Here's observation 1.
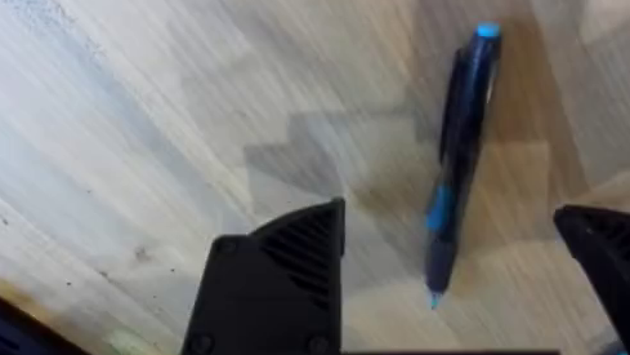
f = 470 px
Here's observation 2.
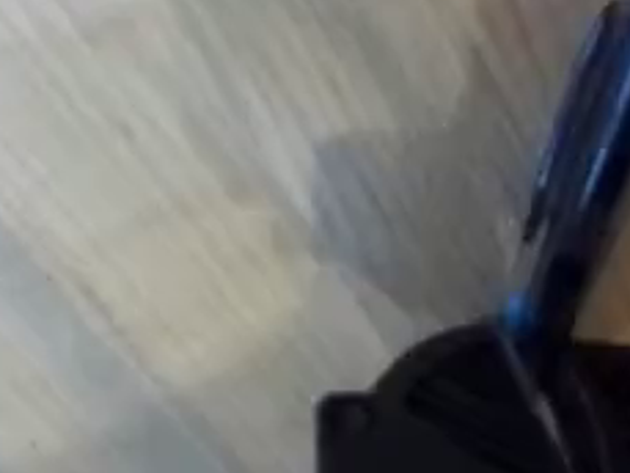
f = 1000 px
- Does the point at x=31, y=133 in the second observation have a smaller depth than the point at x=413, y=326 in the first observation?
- yes
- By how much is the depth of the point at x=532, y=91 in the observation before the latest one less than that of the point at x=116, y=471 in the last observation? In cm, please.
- 5.2 cm
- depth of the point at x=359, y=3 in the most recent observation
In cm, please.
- about 16.9 cm
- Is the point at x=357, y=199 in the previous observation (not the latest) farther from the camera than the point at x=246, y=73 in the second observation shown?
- yes
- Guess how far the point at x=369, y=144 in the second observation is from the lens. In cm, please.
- about 18.3 cm
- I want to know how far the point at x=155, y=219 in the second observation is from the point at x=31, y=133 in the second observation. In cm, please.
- about 2.7 cm
